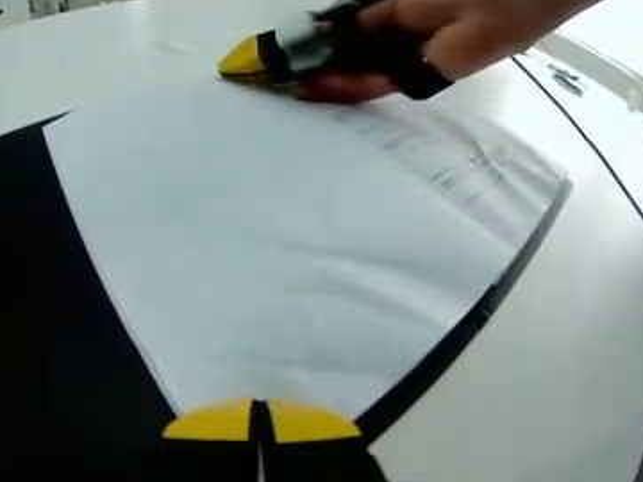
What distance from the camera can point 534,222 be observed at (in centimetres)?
23.0

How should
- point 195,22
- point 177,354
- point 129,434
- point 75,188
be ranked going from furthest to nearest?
point 195,22, point 75,188, point 177,354, point 129,434

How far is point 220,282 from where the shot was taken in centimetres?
15.6

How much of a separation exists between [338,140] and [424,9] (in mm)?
119

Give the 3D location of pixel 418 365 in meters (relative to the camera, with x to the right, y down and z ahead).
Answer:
(0.041, 0.051, 0.146)

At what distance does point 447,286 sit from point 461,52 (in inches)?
6.40

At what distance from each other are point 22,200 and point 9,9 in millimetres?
2184

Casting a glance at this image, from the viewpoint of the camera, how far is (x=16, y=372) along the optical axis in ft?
0.336

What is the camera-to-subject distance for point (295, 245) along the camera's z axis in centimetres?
18.0

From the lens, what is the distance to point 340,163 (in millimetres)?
238

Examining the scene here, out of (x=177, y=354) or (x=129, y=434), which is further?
(x=177, y=354)

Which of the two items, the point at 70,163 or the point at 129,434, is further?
the point at 70,163

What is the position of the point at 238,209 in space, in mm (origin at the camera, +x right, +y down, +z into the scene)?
(-43, -16, 192)

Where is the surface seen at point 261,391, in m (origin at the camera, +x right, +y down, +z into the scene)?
(-0.020, 0.054, 0.125)

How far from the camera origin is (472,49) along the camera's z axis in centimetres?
22.1

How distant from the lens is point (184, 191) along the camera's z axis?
7.74 inches

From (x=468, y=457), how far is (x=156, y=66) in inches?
16.94

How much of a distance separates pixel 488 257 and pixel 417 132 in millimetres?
137

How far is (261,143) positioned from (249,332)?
14.5cm

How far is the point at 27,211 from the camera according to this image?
0.164 m

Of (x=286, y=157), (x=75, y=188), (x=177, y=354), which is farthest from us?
(x=286, y=157)

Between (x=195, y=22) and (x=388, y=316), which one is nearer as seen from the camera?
(x=388, y=316)

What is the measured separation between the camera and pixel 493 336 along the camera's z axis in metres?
0.165
